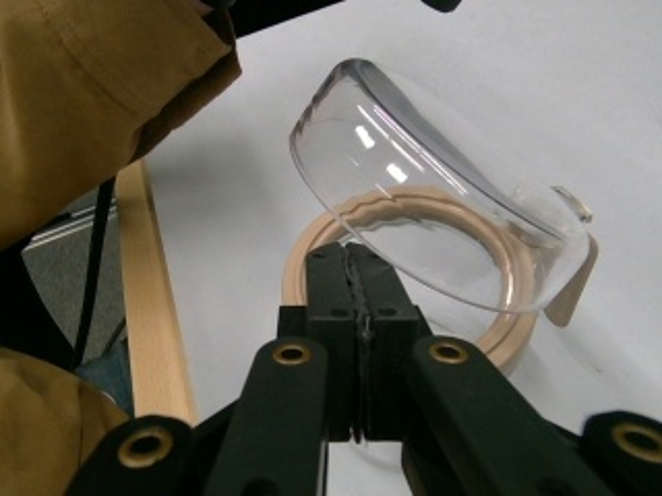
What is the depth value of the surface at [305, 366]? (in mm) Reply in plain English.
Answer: I'd say 67 mm.
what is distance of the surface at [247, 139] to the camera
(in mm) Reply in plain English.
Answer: The surface at [247, 139] sits about 343 mm away.
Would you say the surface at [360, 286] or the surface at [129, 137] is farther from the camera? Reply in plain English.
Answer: Looks like the surface at [129, 137].
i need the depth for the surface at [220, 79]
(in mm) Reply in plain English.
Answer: It's roughly 252 mm from the lens.
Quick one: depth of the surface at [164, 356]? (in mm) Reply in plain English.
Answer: Looks like 238 mm.
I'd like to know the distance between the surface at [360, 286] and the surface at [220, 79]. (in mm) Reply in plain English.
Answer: About 203 mm.
